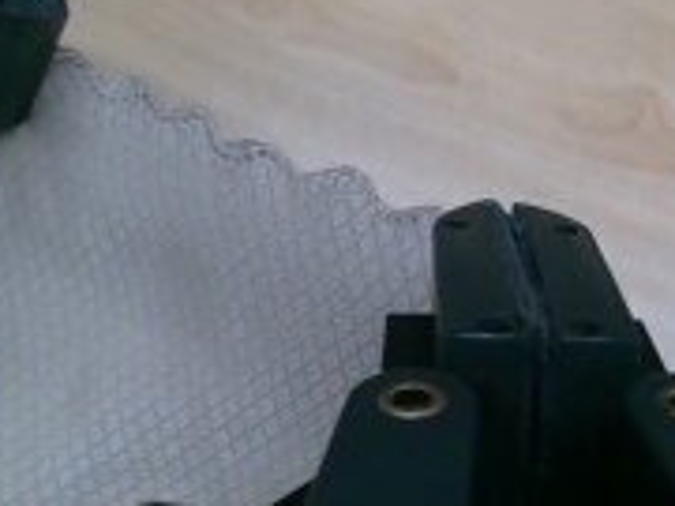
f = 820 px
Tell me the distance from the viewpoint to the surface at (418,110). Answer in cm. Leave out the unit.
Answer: 21.0
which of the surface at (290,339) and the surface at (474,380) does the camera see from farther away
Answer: surface at (290,339)
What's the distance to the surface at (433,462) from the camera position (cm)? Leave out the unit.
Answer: 6.3
